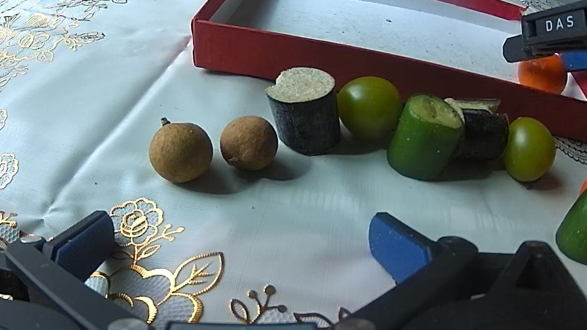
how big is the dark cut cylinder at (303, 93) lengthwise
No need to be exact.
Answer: Looks like 5 centimeters.
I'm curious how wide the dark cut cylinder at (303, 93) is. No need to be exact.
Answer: About 3 centimeters, judging by the image.
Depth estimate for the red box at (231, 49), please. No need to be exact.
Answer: Looks like 23 centimeters.
